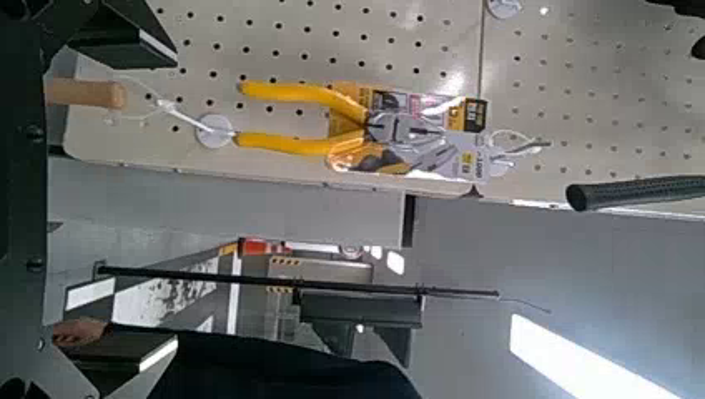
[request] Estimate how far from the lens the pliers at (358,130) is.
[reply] The camera is 0.274 meters from the pliers at (358,130).
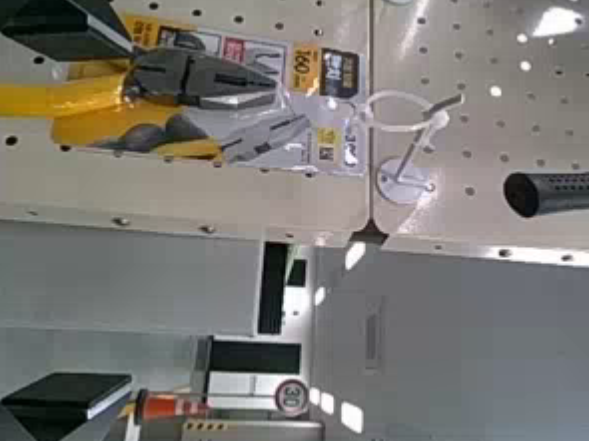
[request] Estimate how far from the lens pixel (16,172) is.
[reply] The camera is 0.262 meters from pixel (16,172).
